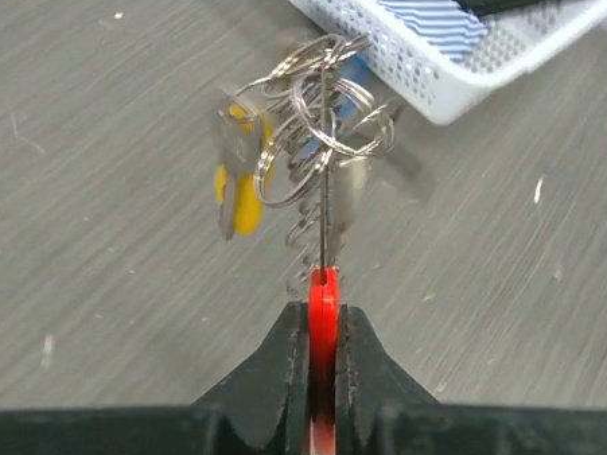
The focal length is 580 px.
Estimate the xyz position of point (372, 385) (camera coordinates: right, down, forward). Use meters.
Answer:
(0.011, 0.024, 0.088)

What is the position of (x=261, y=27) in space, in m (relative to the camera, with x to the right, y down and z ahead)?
(-0.043, -0.210, 0.622)

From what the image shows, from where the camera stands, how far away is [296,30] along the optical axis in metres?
0.627

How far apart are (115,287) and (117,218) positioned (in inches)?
2.46

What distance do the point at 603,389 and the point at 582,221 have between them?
162mm

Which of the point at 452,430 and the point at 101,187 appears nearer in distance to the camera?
the point at 452,430

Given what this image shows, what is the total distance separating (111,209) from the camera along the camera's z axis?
49.0cm

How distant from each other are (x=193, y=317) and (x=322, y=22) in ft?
1.112

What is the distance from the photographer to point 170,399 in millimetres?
414

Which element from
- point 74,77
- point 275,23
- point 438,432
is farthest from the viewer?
point 275,23

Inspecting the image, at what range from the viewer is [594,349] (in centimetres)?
46.9

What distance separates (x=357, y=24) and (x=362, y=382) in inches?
20.06

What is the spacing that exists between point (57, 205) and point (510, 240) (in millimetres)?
392

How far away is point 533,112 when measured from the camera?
0.603m

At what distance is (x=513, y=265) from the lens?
1.652ft

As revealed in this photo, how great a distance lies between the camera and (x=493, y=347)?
0.461 metres

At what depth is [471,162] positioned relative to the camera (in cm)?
55.9

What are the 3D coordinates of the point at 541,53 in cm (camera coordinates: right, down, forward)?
(20.5, -14.9, 49.3)

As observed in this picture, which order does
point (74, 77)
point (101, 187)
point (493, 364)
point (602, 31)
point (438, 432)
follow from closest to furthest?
point (438, 432) < point (493, 364) < point (101, 187) < point (74, 77) < point (602, 31)

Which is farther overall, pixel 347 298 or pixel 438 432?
pixel 347 298

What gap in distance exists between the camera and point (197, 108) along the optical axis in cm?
55.6

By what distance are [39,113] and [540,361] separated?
0.483 m

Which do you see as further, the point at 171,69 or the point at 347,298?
the point at 171,69
